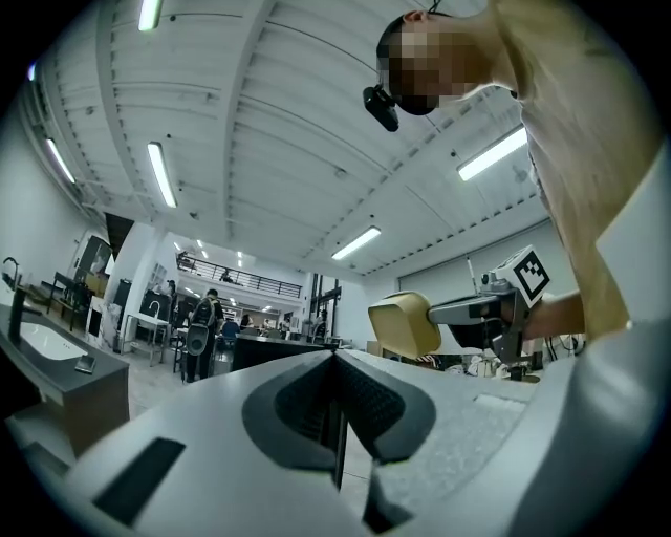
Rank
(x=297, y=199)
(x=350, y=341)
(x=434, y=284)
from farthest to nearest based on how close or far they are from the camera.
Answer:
(x=350, y=341) > (x=434, y=284) > (x=297, y=199)

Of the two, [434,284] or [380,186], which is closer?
[380,186]

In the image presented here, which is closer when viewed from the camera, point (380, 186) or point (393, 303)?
point (393, 303)

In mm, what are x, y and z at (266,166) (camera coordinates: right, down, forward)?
(-834, -1298, 1712)

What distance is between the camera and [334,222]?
272.6 centimetres

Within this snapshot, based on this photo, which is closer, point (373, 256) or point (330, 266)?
point (373, 256)

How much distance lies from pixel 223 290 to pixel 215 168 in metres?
4.370

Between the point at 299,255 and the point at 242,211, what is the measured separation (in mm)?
1782

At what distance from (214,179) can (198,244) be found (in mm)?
3514

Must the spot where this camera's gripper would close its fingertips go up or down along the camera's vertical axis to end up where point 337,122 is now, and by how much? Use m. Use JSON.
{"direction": "up", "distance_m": 1.507}

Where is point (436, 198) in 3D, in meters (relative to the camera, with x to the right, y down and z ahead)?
(1.541, -1.035, 1.983)

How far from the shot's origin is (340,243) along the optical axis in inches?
128.70

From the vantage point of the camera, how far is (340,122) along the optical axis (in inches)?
48.50

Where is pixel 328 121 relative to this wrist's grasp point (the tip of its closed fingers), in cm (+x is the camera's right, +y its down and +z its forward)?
(-4.8, -151.5, 111.7)

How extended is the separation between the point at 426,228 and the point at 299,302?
4.417 m

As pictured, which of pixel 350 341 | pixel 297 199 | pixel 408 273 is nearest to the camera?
pixel 297 199

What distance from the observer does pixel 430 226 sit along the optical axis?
2.542 m

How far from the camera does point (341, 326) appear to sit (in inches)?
213.44

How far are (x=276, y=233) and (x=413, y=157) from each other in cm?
270.6

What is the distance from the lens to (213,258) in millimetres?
4602

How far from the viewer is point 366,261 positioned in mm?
4046

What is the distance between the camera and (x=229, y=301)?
504.5 centimetres

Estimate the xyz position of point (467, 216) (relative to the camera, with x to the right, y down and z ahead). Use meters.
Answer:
(2.331, -0.902, 2.181)

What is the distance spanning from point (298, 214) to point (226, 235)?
1.662 meters

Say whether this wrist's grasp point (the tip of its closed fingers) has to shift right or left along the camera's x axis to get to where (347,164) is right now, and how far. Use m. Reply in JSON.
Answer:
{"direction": "right", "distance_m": 0.169}

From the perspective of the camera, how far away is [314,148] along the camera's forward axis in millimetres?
1510

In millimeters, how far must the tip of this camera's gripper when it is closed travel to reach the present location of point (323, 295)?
5678
